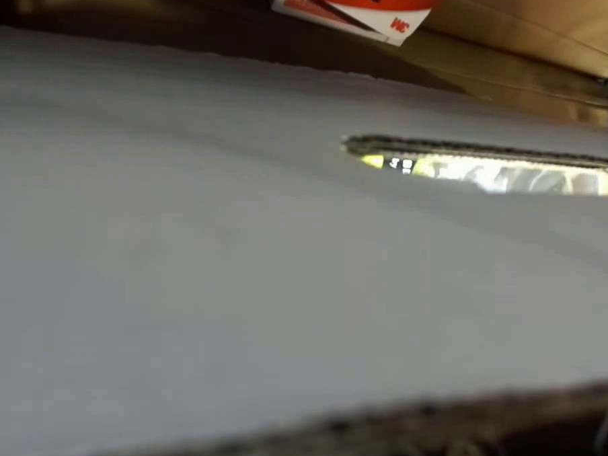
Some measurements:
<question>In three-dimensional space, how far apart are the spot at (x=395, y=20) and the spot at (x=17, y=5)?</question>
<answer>Around 0.193 m, point to point.</answer>
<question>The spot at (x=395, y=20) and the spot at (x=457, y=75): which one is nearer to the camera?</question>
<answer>The spot at (x=395, y=20).</answer>
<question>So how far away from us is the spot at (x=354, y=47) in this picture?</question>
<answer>About 0.310 m.</answer>
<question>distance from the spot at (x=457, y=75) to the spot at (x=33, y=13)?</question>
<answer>Around 0.257 m.</answer>
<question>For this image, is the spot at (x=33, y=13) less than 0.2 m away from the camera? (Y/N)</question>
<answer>N</answer>
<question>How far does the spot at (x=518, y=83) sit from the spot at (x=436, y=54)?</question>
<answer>I get 0.081 m.</answer>
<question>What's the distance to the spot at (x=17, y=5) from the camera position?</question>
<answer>The camera is 0.245 m from the spot at (x=17, y=5).</answer>
